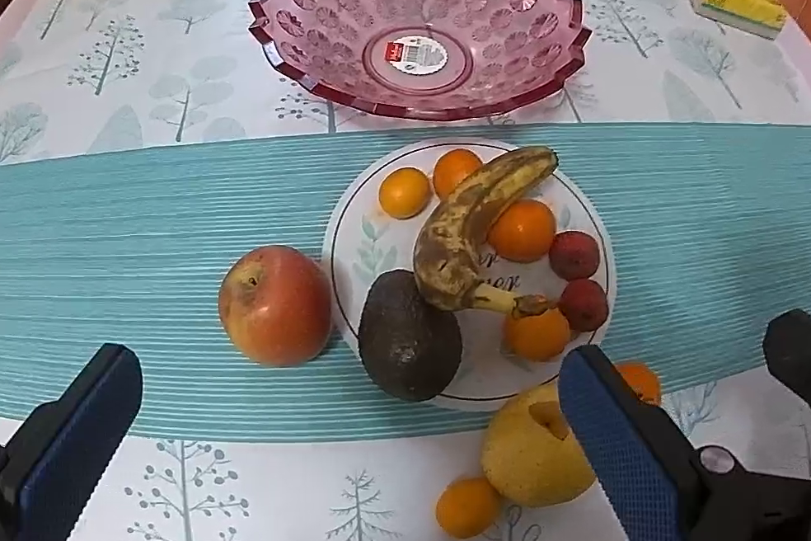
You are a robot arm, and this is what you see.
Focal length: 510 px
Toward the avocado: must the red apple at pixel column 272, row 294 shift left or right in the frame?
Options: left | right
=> right
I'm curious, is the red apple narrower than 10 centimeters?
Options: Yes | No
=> Yes
